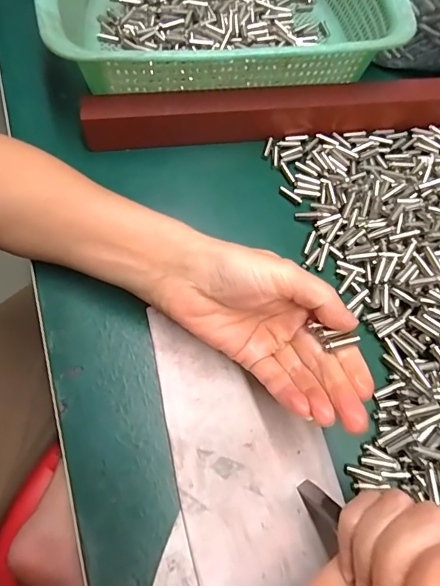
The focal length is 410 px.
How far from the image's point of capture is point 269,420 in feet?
0.871

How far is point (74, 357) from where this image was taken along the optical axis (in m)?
0.271

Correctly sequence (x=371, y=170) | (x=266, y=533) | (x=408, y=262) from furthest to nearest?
1. (x=371, y=170)
2. (x=408, y=262)
3. (x=266, y=533)

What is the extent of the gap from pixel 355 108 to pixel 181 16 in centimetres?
18.5

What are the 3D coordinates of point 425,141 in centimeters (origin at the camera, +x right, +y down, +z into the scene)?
(18.4, -13.7, 35.0)

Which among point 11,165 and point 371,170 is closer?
point 11,165

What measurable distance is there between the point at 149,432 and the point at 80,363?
6.0cm

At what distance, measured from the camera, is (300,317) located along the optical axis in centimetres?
25.0

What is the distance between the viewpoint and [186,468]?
25.3 centimetres

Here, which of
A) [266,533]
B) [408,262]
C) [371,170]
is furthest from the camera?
[371,170]

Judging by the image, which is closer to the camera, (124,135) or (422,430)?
(422,430)

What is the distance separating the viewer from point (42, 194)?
0.809 feet

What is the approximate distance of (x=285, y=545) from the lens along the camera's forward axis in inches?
9.61

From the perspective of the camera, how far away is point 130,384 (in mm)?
268

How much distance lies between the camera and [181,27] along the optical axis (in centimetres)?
34.9

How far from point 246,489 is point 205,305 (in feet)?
0.344

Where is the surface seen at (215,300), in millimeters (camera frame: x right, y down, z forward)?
(-2, 2, 234)

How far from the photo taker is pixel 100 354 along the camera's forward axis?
27.3cm

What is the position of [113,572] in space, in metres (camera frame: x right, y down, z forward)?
(-0.054, 0.138, 0.237)

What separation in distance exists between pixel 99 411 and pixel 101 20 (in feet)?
1.163

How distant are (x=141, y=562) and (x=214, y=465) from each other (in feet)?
0.186

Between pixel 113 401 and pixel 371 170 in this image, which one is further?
pixel 371 170

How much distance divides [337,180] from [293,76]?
9.3 centimetres
